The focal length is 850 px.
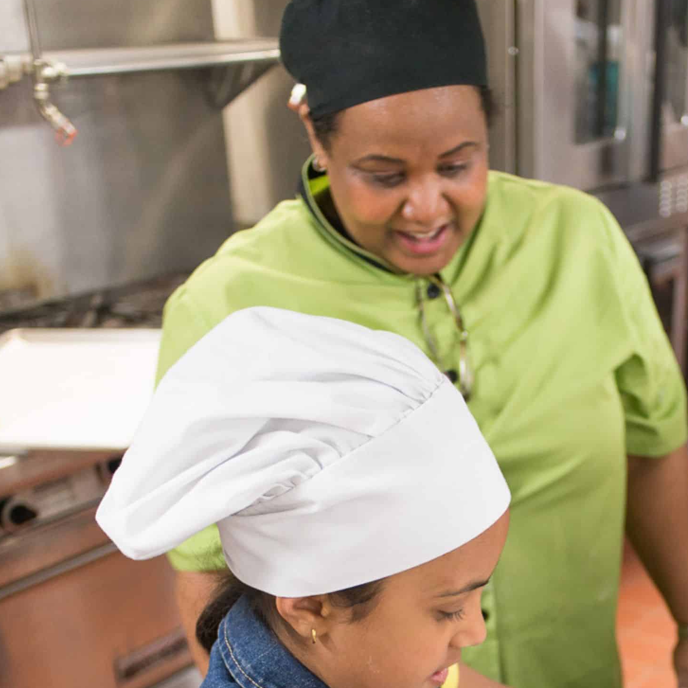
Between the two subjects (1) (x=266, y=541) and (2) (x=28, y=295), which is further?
(2) (x=28, y=295)

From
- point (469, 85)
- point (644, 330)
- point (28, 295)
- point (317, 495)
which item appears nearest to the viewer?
point (317, 495)

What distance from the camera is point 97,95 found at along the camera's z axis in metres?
1.97

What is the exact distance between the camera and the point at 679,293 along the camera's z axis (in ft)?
7.92

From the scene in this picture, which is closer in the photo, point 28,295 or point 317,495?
point 317,495

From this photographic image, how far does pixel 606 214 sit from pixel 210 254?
1.31 m

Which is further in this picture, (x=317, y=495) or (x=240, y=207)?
(x=240, y=207)

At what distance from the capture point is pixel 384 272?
103 cm

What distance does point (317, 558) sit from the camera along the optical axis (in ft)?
2.19

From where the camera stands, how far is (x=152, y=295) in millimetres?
2054

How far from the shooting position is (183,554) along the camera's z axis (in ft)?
3.19

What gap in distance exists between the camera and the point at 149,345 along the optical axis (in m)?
1.72

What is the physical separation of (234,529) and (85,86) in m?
1.54

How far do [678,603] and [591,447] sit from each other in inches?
13.2

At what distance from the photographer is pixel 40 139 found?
192cm

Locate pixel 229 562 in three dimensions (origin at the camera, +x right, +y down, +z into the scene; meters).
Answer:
(-0.10, 0.20, 0.75)

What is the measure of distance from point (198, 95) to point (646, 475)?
4.69 ft

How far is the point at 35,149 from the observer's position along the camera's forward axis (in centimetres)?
192

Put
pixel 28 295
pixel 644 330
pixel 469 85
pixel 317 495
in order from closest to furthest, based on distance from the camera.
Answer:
pixel 317 495, pixel 469 85, pixel 644 330, pixel 28 295

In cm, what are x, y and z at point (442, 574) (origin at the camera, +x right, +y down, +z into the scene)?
(8, 19, 71)

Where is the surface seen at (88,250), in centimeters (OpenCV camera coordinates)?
(-62, -23, 205)

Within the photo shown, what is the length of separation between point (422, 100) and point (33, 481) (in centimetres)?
88

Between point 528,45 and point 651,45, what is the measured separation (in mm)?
510
